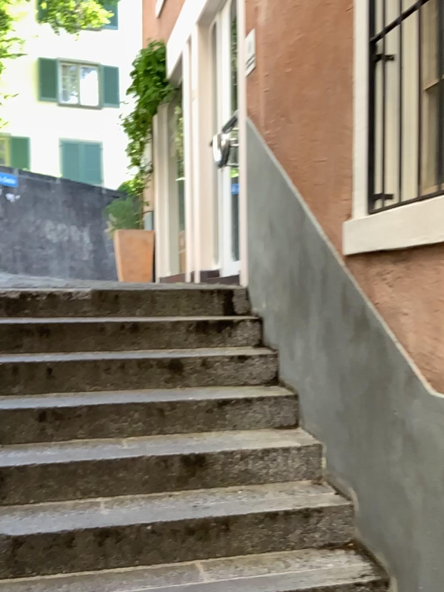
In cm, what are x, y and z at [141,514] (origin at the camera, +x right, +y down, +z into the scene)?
(-29, 79, 246)

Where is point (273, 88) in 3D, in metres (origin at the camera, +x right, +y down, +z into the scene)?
(0.26, -1.06, 3.57)

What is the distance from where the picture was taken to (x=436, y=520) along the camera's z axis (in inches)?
77.7

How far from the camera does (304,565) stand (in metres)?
2.33

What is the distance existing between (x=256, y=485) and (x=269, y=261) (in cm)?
133

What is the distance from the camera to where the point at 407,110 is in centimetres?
238

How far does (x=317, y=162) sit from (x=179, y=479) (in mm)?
1429

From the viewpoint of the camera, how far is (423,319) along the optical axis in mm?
2071

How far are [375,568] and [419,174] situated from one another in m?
1.35

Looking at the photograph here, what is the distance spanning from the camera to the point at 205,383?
10.7 feet

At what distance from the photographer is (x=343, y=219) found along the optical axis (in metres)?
2.60

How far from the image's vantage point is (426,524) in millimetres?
2028

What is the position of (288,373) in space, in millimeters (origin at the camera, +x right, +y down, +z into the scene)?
(324, 375, 3314)

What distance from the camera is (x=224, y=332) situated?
376 centimetres

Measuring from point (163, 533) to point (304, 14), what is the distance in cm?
228

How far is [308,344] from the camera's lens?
306 centimetres
